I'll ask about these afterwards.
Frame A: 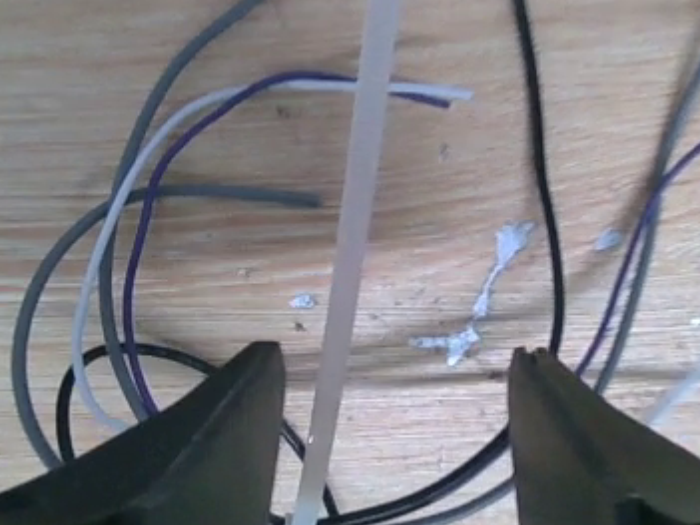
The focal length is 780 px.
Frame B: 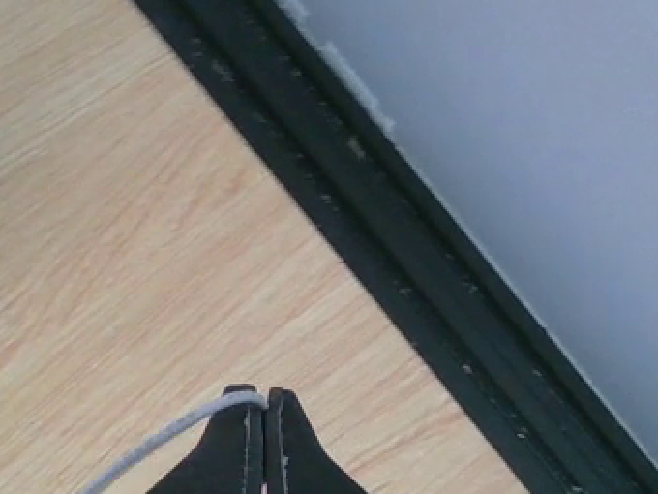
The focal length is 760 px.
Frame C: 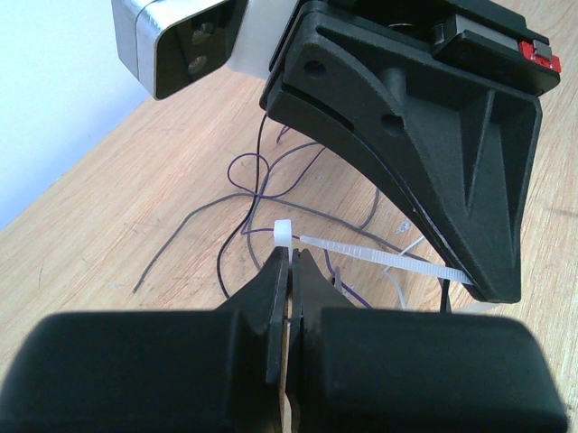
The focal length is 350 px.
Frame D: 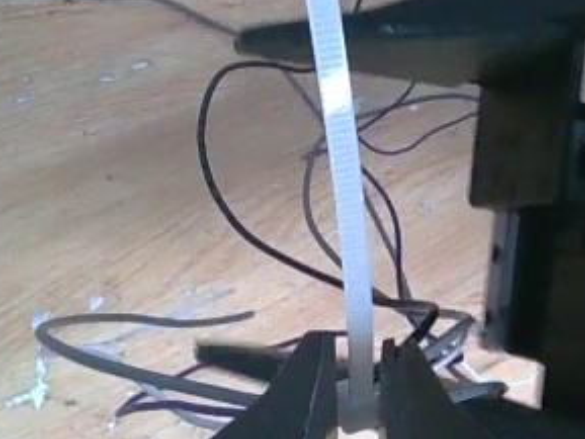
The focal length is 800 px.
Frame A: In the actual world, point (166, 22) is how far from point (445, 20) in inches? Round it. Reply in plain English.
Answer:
The direct distance between point (166, 22) and point (445, 20) works out to 2 inches.
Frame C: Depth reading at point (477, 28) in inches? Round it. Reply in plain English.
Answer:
The depth at point (477, 28) is 5 inches.
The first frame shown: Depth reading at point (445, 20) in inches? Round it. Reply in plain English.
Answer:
The camera is separated from point (445, 20) by 7 inches.
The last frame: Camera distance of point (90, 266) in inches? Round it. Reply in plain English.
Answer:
The camera is separated from point (90, 266) by 14 inches.
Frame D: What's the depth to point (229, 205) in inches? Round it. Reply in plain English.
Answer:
In camera coordinates, point (229, 205) has a depth of 15 inches.
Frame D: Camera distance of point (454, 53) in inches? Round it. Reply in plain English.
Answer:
The picture puts point (454, 53) at a depth of 8 inches.
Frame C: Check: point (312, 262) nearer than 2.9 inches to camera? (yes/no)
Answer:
no
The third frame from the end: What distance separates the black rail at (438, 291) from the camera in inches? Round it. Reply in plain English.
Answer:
The z-distance from the camera to the black rail at (438, 291) is 14 inches.
